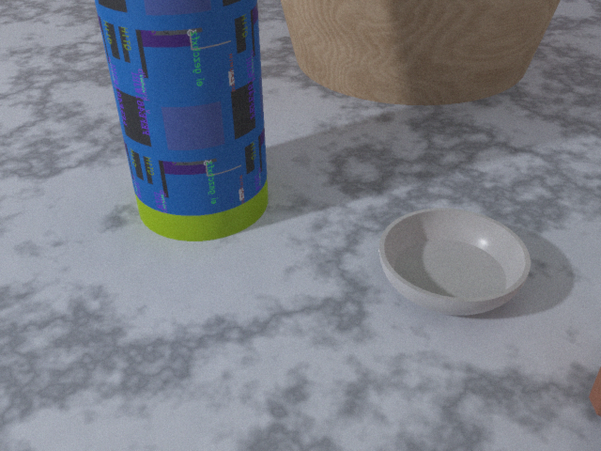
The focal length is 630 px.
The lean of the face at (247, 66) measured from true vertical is 0 deg.
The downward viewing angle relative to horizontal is 37 deg.
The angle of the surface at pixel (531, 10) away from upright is 12 deg.
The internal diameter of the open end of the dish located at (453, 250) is 0.058 meters.
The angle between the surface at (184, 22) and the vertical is 0 deg.
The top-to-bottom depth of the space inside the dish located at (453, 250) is 0.013 meters.
